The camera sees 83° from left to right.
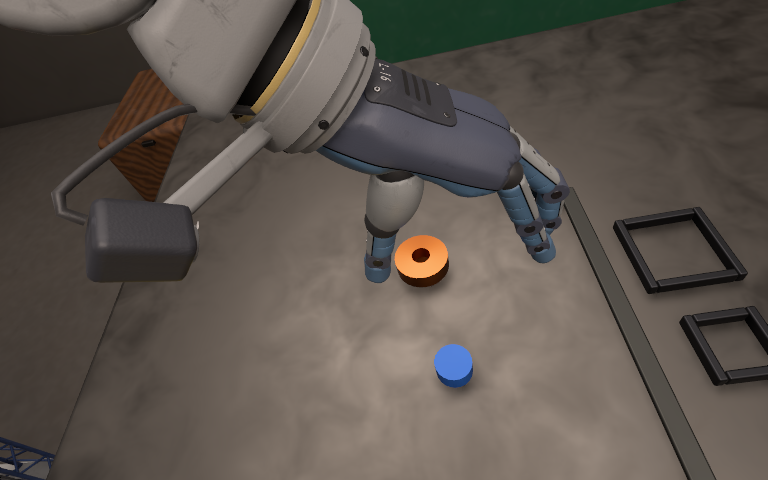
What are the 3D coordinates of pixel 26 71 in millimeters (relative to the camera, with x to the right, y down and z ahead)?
(-1992, -939, 2440)

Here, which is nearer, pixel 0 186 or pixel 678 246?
pixel 678 246

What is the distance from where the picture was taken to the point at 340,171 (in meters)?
0.617

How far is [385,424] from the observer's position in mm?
389

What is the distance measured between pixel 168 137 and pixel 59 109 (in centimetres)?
154.5

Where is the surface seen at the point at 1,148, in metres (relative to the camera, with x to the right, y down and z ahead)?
(-2.215, -0.530, 2.535)

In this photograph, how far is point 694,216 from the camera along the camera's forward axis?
45.3 centimetres

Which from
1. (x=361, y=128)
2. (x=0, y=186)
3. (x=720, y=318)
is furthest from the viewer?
(x=0, y=186)

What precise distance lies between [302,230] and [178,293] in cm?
16.7

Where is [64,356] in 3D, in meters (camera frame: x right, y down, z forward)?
(-1.092, 0.398, 1.496)

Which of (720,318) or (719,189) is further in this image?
(719,189)

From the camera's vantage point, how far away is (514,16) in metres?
1.068

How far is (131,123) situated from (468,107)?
1867 mm

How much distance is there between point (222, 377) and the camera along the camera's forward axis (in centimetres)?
44.9

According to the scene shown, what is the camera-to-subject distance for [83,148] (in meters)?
2.355

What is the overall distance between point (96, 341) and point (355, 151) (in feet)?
5.583

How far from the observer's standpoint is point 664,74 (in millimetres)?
615

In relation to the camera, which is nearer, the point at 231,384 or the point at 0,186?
the point at 231,384

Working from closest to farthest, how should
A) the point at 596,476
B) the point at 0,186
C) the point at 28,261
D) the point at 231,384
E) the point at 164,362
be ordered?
the point at 596,476, the point at 231,384, the point at 164,362, the point at 28,261, the point at 0,186

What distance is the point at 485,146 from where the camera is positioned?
0.593 feet

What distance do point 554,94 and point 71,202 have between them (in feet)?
7.326

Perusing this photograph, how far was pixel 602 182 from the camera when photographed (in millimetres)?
514

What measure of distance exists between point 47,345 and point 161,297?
1.393 meters
